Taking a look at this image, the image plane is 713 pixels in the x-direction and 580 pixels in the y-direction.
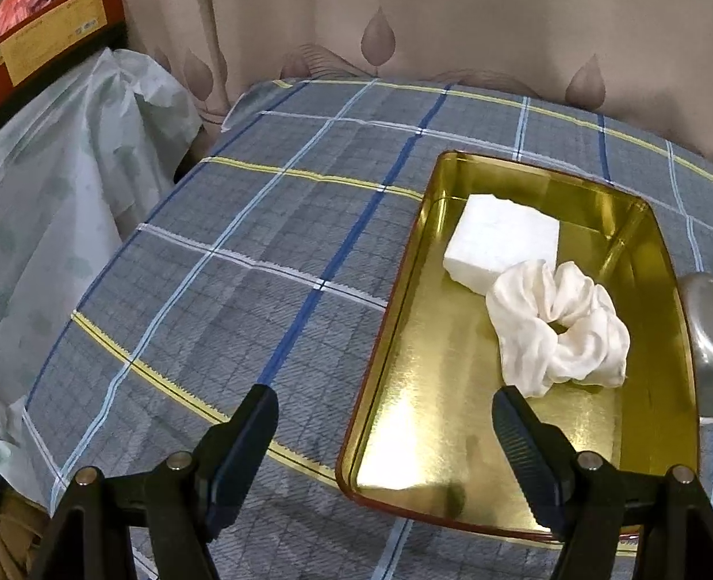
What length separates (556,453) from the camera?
7.0 cm

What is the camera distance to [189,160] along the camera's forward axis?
2.489 ft

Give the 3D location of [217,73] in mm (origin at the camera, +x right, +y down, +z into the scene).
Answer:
(-212, -315, 419)

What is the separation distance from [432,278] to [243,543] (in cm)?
19.7

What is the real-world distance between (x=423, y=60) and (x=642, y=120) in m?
0.308

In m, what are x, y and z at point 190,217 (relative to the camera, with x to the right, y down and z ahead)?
(-0.154, -0.066, 0.295)

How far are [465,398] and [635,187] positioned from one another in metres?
0.299

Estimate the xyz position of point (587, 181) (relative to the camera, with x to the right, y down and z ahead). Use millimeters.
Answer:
(170, -82, 212)

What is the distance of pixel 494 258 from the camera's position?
7.89 inches

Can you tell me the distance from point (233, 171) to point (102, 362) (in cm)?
22.1

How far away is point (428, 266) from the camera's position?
0.759 ft

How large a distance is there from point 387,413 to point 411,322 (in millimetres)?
58

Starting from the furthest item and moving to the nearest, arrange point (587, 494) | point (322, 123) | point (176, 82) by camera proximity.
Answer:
point (176, 82), point (322, 123), point (587, 494)

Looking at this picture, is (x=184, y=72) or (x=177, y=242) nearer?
(x=177, y=242)

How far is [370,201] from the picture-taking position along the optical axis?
28.1 cm

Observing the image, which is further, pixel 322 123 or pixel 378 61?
pixel 378 61

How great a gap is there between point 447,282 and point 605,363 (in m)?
0.112

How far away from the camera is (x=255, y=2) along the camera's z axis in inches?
13.66

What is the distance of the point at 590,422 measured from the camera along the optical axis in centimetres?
16.0

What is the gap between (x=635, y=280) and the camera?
7.94 inches

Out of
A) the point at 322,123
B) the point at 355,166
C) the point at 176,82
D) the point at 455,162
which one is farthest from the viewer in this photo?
the point at 176,82

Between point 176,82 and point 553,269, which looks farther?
point 176,82

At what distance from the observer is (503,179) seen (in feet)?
0.781
